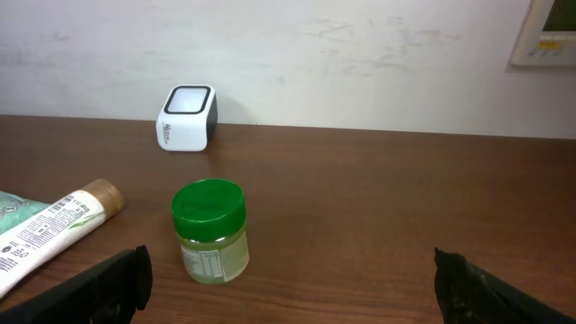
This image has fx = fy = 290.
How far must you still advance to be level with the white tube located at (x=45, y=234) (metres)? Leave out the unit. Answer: 0.164
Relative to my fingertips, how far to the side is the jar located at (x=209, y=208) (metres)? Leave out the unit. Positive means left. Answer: 0.068
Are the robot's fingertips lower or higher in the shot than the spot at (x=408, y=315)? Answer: Higher
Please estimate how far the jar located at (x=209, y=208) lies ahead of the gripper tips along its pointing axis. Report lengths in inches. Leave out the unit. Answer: 5.7
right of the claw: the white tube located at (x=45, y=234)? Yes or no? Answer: No
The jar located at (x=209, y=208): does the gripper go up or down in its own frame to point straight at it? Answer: down
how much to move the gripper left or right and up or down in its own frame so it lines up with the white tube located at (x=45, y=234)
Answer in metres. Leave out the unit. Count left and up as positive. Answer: 0.246, -0.120
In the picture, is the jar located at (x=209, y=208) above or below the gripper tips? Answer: Above
